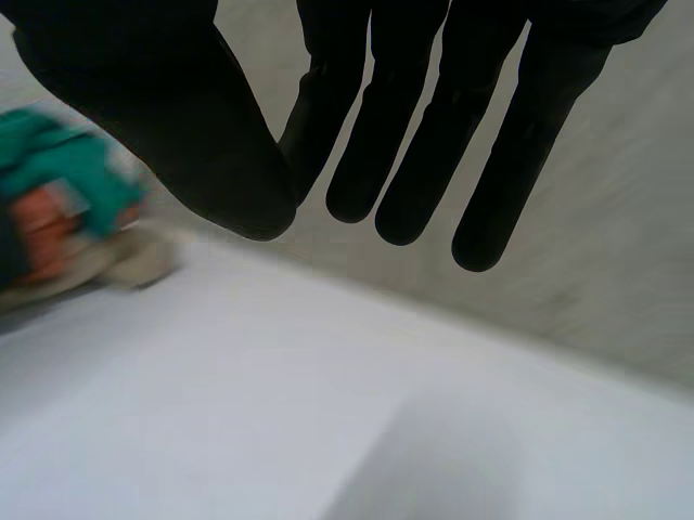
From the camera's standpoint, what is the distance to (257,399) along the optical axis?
0.377 m

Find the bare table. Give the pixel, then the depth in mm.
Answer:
(217, 412), 355 mm

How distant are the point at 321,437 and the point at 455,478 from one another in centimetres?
10.7

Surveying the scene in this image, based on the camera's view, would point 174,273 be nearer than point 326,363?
No

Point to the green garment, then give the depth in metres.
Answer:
(97, 182), 0.541 metres

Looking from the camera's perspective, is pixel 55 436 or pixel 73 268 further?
pixel 73 268

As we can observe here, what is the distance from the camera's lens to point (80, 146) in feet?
1.798

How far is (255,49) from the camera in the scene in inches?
26.32

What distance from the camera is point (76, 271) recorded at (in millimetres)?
490

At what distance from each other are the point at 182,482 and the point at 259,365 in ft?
0.489

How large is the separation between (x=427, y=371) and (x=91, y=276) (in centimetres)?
40.9

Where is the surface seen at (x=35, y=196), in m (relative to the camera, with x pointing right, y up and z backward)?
(-0.345, 0.067, -0.475)

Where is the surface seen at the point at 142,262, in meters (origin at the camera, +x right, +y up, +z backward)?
(-0.260, -0.008, -0.553)

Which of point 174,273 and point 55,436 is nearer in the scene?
point 55,436

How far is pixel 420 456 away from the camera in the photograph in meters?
0.336

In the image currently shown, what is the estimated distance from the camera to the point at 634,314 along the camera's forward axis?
505 mm

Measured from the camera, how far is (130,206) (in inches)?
22.54

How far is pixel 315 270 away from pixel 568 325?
14.95 inches

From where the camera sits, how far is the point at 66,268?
481 mm
